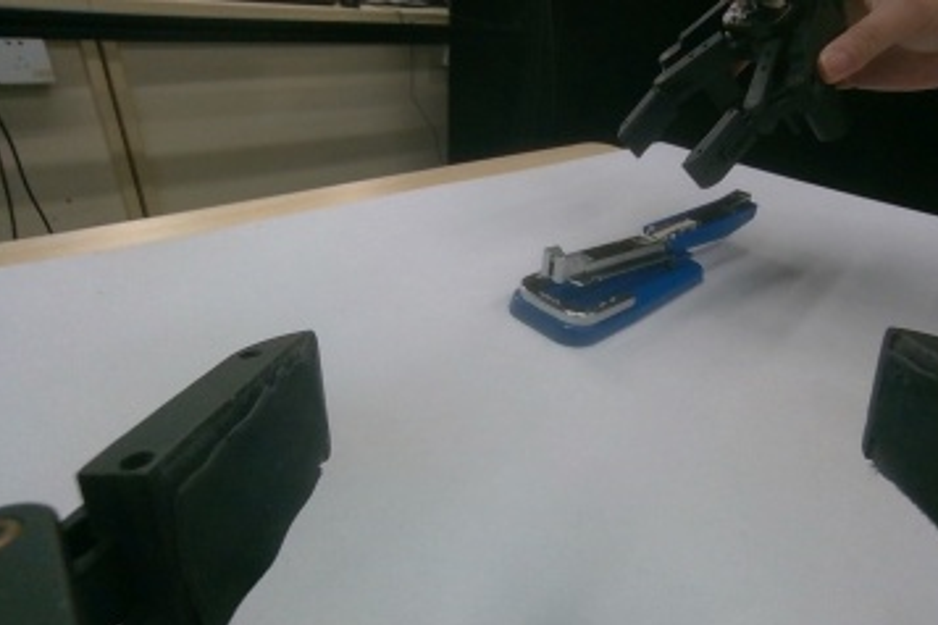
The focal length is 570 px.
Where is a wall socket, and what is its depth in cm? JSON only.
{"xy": [14, 64], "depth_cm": 90.2}
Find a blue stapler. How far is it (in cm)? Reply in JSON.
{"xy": [595, 287], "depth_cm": 31.5}
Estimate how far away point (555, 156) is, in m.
0.638
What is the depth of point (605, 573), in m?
0.182
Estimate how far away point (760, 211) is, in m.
0.513
